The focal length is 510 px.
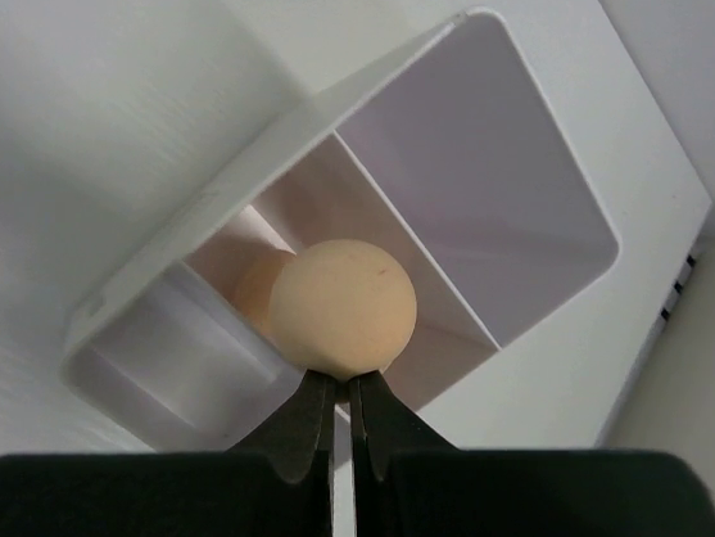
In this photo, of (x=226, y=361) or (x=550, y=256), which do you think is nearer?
(x=550, y=256)

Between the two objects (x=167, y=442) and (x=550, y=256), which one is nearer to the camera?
(x=550, y=256)

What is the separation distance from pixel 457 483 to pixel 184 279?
207mm

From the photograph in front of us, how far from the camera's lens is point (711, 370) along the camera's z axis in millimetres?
413

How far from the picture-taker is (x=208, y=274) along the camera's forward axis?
0.228 meters

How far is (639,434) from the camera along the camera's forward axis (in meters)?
0.423

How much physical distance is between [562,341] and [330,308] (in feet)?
0.935

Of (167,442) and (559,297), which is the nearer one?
(559,297)

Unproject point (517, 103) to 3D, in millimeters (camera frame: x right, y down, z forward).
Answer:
(46, -47, 147)

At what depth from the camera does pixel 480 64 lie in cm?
14.4

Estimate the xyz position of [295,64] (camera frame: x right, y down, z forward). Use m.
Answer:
(-0.029, -0.096, 0.243)

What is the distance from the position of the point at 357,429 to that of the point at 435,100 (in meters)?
0.116

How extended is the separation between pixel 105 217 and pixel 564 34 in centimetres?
29.7

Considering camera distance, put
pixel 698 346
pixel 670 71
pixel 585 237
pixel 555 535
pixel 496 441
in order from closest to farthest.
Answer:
pixel 555 535, pixel 585 237, pixel 496 441, pixel 670 71, pixel 698 346

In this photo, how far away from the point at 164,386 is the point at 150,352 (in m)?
0.017

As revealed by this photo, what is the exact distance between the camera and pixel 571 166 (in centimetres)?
15.2

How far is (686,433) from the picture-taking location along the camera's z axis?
0.399 m

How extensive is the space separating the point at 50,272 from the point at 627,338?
1.278 feet

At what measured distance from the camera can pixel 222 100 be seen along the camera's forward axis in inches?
8.94

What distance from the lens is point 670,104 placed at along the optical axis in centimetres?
38.7

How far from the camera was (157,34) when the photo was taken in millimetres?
212

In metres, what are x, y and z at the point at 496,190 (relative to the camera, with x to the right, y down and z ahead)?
(0.049, -0.028, 0.182)

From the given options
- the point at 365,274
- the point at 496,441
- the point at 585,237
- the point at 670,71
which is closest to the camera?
the point at 365,274
